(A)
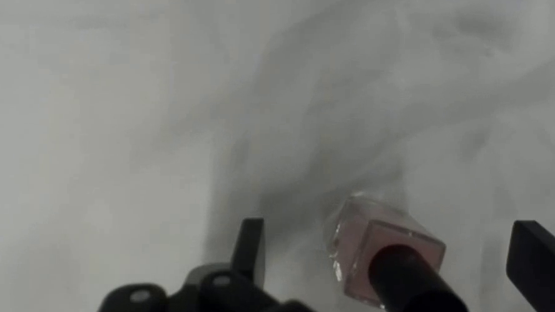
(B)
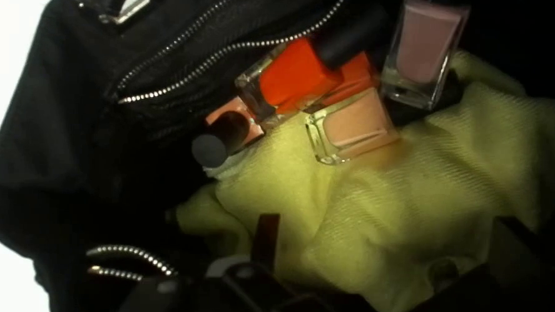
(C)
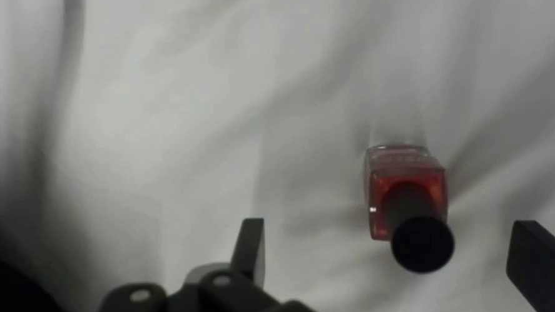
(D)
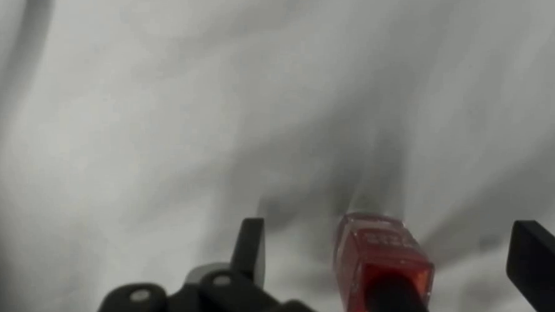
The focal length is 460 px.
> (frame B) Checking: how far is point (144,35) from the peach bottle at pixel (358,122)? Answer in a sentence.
I'd say 10.9 centimeters.
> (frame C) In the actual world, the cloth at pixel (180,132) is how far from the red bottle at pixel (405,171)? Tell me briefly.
Around 10.6 centimeters.
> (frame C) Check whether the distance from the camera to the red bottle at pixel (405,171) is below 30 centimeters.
Yes
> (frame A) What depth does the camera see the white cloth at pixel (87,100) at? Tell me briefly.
Depth: 18.0 centimeters.
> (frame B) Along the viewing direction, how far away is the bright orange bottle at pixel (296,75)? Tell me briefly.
About 21.0 centimeters.
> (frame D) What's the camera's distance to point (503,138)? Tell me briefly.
18.2 centimeters from the camera.
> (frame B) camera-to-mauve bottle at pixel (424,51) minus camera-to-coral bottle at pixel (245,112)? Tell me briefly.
Close to -3.9 centimeters.
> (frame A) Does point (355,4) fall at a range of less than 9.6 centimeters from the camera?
No
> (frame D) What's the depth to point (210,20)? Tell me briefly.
About 17.8 centimeters.
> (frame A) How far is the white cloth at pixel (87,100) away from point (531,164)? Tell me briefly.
Just about 17.5 centimeters.
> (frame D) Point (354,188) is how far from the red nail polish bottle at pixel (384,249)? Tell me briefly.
Approximately 3.7 centimeters.
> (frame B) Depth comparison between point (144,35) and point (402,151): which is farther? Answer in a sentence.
The more distant is point (402,151).
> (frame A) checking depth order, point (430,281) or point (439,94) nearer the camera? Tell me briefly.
Point (430,281), I think.
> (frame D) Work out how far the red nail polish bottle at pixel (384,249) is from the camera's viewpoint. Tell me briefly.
15.8 centimeters.
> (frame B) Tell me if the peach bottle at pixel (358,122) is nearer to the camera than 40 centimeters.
Yes
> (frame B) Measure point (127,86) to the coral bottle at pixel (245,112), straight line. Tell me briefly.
Around 5.7 centimeters.
